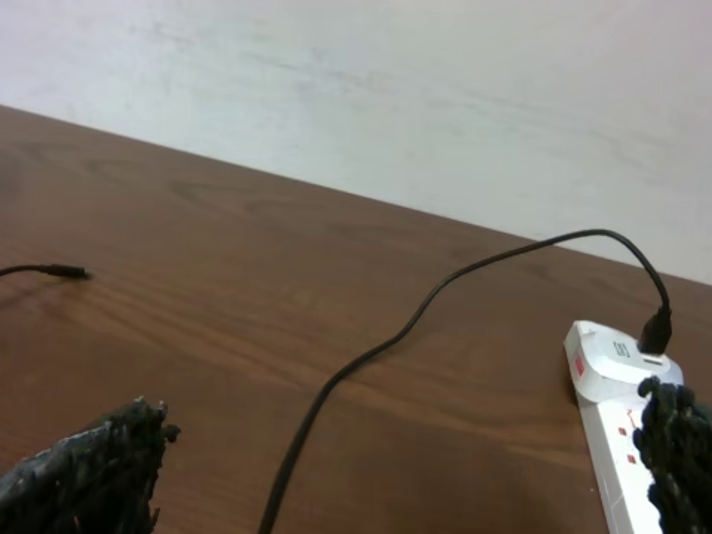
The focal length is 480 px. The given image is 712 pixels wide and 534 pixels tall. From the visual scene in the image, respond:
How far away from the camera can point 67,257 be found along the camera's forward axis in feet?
1.378

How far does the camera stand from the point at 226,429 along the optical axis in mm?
293

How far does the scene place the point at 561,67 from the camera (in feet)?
1.636

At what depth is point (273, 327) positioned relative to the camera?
14.93 inches

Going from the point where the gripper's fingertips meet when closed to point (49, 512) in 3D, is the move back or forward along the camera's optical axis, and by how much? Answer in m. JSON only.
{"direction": "back", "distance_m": 0.025}

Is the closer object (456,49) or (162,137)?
(456,49)

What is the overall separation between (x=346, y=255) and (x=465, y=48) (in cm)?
25.9

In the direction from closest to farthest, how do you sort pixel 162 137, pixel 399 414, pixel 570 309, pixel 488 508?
pixel 488 508, pixel 399 414, pixel 570 309, pixel 162 137

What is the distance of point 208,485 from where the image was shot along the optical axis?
261 millimetres

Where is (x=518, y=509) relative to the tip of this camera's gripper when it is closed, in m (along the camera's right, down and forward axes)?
(0.087, 0.105, 0.175)

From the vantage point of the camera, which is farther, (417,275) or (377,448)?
(417,275)

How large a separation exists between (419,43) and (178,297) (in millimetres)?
362

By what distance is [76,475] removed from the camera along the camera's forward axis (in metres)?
0.075

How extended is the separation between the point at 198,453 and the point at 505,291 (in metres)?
0.318

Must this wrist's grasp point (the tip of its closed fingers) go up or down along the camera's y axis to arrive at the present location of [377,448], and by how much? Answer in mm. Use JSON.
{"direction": "down", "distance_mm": 77}

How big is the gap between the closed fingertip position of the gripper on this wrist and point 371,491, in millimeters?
198

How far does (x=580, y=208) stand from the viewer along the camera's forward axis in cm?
56.3

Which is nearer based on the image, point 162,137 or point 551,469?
point 551,469

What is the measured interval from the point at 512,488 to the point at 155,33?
61.0cm

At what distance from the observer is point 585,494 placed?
284 mm

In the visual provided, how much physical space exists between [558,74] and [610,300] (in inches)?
9.74

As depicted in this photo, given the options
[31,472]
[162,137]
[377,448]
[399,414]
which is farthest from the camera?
[162,137]

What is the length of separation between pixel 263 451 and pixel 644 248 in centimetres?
51.3

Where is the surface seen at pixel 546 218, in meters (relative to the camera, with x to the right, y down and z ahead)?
(0.235, -0.060, 0.578)

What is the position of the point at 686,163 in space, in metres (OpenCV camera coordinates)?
(0.371, -0.116, 0.512)

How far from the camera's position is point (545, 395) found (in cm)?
35.3

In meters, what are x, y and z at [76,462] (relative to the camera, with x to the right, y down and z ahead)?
(-0.043, 0.030, 0.076)
